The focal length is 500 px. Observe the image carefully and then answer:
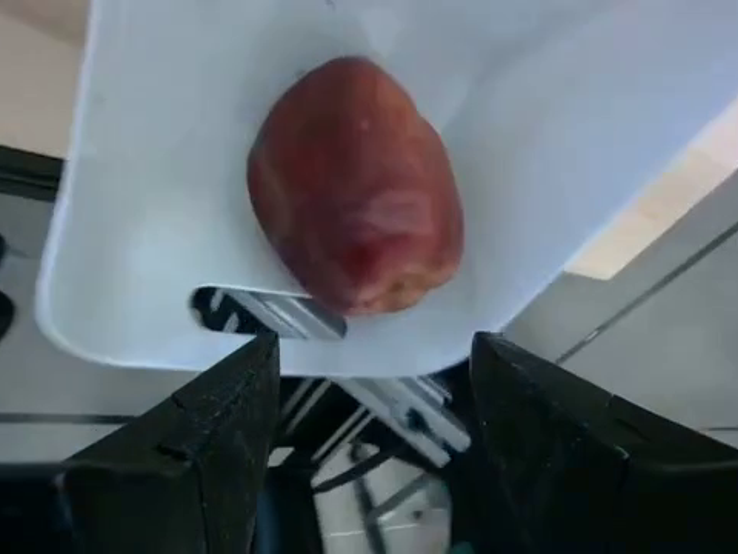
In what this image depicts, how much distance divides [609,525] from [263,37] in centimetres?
16.1

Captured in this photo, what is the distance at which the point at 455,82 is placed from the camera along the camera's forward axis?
0.595 feet

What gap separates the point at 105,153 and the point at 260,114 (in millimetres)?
56

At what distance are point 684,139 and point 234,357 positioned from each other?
13.7cm

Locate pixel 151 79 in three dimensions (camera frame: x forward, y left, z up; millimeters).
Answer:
(152, 68, 62)

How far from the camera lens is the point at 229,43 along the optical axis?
15.8cm

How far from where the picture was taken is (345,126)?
0.513 ft

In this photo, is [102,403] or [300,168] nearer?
[300,168]

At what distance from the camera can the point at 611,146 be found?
155mm

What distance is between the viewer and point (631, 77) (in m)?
0.150

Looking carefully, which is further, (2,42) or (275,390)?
(2,42)

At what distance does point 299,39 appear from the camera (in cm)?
16.5

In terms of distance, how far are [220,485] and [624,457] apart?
5.1 cm

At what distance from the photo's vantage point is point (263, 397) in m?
0.088

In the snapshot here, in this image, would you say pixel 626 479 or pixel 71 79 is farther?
pixel 71 79

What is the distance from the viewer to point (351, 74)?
16.3 centimetres

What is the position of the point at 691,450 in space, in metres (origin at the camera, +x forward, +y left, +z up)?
(0.061, -0.038, -0.021)
